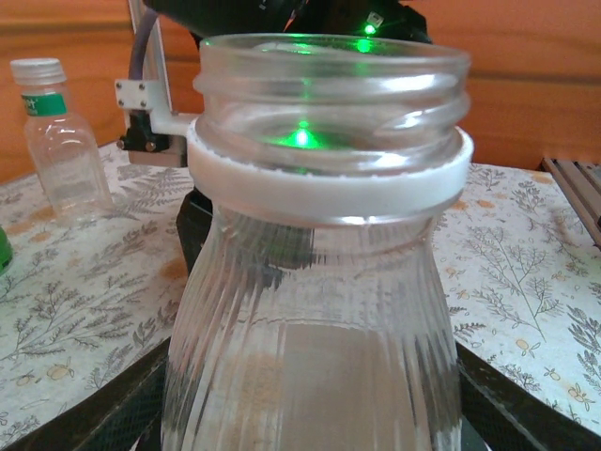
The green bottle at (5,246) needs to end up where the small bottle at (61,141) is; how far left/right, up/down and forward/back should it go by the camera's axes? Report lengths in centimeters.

2.8 centimeters right / 10.1 centimeters up / 3.3 centimeters forward.

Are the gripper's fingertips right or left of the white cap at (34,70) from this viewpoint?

Right.

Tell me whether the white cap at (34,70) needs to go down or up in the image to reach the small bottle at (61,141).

Down.

